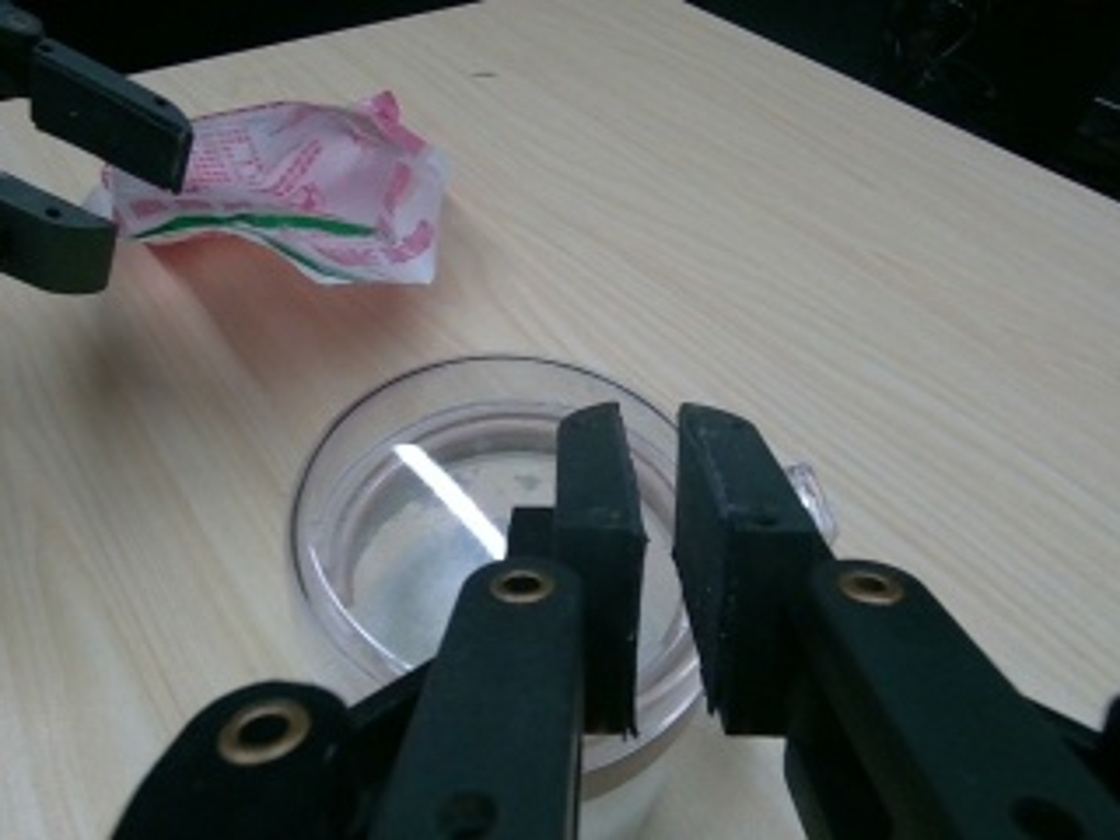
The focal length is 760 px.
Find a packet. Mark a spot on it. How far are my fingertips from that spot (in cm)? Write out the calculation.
Where the fingertips would meet: pixel (643, 463), depth ~ 11.2 cm
Packet: pixel (313, 176), depth ~ 30.0 cm
Ahead = object depth - fingertip depth = 30.0 - 11.2 = 18.8 cm
Right of the fingertips ~ -11.6 cm
Down from the fingertips ~ -10.3 cm
Total distance = sqrt(ahead**2 + right**2 + down**2) = sqrt(18.8**2 + (-11.6)**2 + (-10.3)**2) = 24.4 cm
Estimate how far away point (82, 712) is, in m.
0.20
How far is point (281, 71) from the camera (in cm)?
47.5
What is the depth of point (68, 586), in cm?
22.9
